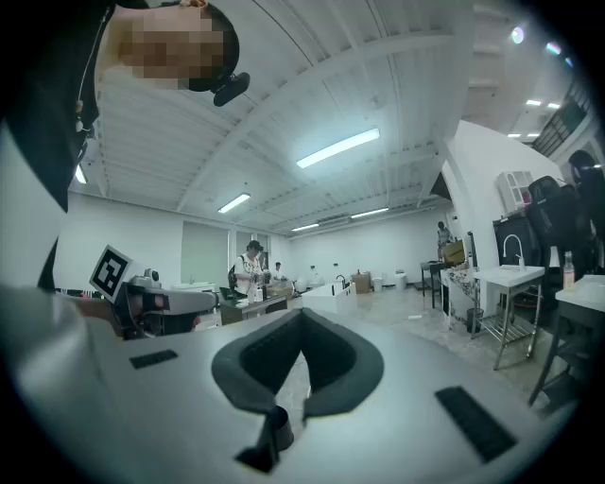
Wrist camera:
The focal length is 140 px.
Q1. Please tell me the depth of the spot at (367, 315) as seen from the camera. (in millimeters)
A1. 2435 millimeters

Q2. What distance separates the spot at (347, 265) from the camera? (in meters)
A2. 5.184 meters

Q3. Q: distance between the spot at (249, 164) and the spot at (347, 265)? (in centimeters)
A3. 459.5 centimeters

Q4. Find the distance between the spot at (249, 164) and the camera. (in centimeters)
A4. 217.8 centimeters

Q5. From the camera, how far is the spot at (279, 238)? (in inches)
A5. 235.1 inches

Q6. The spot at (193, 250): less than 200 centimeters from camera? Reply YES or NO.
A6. NO

